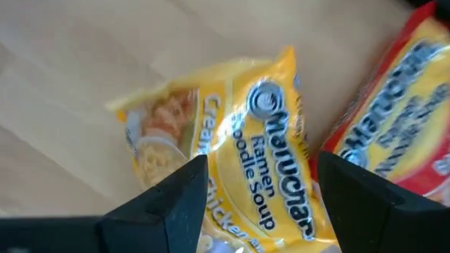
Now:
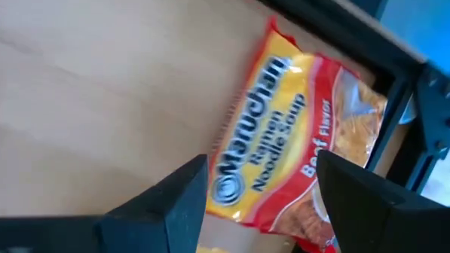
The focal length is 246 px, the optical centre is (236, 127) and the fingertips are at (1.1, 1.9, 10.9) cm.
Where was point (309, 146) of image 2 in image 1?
[446, 141]
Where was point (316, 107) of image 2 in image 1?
out of view
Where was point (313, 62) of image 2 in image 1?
out of view
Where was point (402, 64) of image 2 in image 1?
out of view
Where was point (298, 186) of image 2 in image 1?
[427, 181]
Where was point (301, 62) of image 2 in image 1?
out of view
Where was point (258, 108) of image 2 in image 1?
[397, 90]
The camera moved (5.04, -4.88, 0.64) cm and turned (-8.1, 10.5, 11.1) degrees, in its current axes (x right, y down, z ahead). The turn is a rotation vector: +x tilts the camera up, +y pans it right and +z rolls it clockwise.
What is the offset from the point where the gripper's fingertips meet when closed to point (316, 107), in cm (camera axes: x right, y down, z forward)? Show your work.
Same point in image 1: out of view, so can't triangulate
Depth by eye ≈ 14.5 cm
Right of the camera = (x - centre x) × depth / focal length = (316 - 236) × 14.5 / 246 = 4.7 cm
Down from the camera = (y - centre y) × depth / focal length = (107 - 127) × 14.5 / 246 = -1.2 cm
Offset = (right, down, depth) - fingertips = (4.7, -1.2, 14.5) - (1.1, 1.9, 10.9) = (3.6, -3.1, 3.6) cm
Between the fingers? no
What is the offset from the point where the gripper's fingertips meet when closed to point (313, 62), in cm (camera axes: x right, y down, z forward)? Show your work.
Same point in image 1: out of view, so can't triangulate
Depth by eye ≈ 14.3 cm
Right of the camera = (x - centre x) × depth / focal length = (313 - 236) × 14.3 / 246 = 4.5 cm
Down from the camera = (y - centre y) × depth / focal length = (62 - 127) × 14.3 / 246 = -3.8 cm
Offset = (right, down, depth) - fingertips = (4.5, -3.8, 14.3) - (1.1, 1.9, 10.9) = (3.4, -5.7, 3.4) cm
Between the fingers? no
